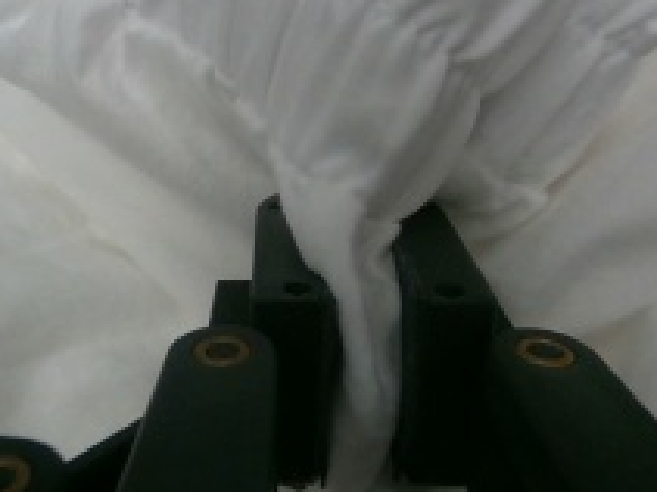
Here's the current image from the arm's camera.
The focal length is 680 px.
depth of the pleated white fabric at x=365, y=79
3.5 inches
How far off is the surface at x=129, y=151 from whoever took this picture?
4.8 inches
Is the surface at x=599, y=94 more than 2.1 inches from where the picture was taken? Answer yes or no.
Yes
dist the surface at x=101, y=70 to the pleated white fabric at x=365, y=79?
2.2 inches
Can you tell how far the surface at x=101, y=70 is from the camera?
4.7 inches
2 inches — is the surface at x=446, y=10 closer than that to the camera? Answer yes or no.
No
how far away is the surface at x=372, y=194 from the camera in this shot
3.5 inches
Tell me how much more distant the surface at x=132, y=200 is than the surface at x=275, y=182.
0.9 inches
